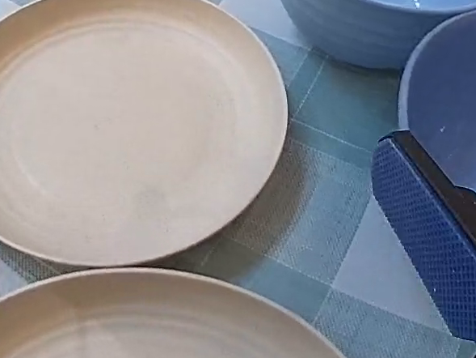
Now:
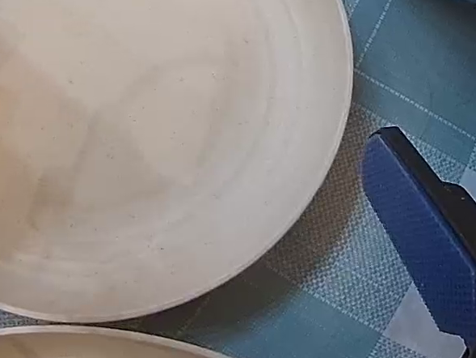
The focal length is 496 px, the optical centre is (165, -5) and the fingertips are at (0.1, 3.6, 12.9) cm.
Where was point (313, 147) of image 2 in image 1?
[259, 164]
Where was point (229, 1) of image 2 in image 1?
[202, 78]
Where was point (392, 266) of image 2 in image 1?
[331, 240]
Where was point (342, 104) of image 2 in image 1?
[281, 133]
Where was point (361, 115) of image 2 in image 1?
[295, 145]
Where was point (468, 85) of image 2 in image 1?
[379, 126]
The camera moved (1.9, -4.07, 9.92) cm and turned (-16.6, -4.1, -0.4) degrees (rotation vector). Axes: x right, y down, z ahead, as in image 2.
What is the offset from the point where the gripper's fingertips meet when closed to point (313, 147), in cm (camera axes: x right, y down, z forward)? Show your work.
Match in image 1: (259, 164)
Lens distortion: large, but it has little effect on this depth
Corrected for the turn = (259, 164) rotated by (16.6, 4.1, 0.4) degrees = (290, 16)
Parallax in y = 16 - 147 = -131 px
Pixels from centre = 16 - (-5) = 21 px
Depth = (focal length * move down - pixels from centre * move ahead) / parallax = (496 * (-4.07) - 21 * 9.92) / (-131) = (-2018.72 - 208.32) / (-131) = -2227.04 / (-131) = 17.0 cm
Right of the camera ~ 5.4 cm
Down from the camera ~ 5.5 cm
From the fingertips = (right, down, depth) - fingertips = (5.4, 5.5, 17.0) - (0.1, 3.6, 12.9) = (5.3, 1.9, 4.1) cm
Between the fingers? no
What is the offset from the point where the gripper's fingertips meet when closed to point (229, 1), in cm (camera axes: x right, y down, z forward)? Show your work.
Match in image 1: (202, 78)
Lens distortion: small
Corrected for the turn = (202, 78) rotated by (16.6, 4.1, 0.4) degrees = (238, -66)
Parallax in y = -66 - 1 = -67 px
Pixels from centre = -66 - (-5) = -61 px
Depth = (focal length * move down - pixels from centre * move ahead) / parallax = (496 * (-4.07) - (-61) * 9.92) / (-67) = (-2018.72 - (-605.12)) / (-67) = -1413.6 / (-67) = 21.1 cm
Right of the camera = (x - centre x) * depth / focal length = (229 - 165) * 21.1 / 496 = 2.7 cm
Down from the camera = (y - centre y) * depth / focal length = (1 - (-5)) * 21.1 / 496 = 0.3 cm
From the fingertips = (right, down, depth) - fingertips = (2.7, 0.3, 21.1) - (0.1, 3.6, 12.9) = (2.6, -3.3, 8.2) cm
Between the fingers? no
